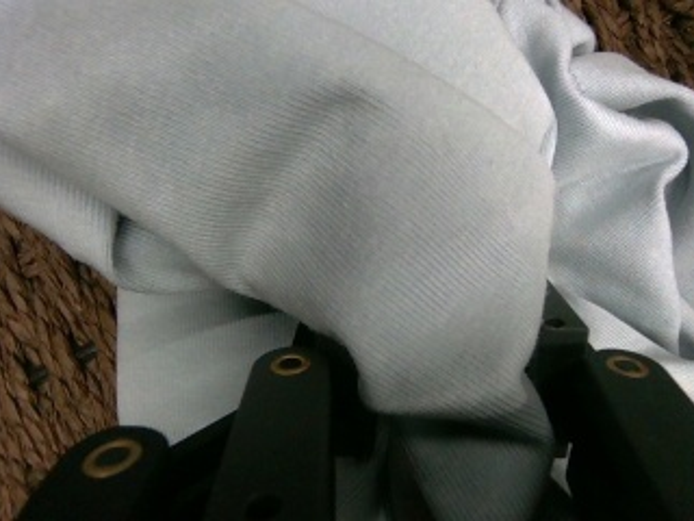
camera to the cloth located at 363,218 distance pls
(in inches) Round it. 3 inches
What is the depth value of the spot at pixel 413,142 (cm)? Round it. 7 centimetres
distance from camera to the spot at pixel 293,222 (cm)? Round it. 8 centimetres
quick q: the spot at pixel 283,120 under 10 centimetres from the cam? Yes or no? yes
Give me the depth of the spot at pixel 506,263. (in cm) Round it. 7 centimetres
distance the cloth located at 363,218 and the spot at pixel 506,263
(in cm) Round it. 2 centimetres
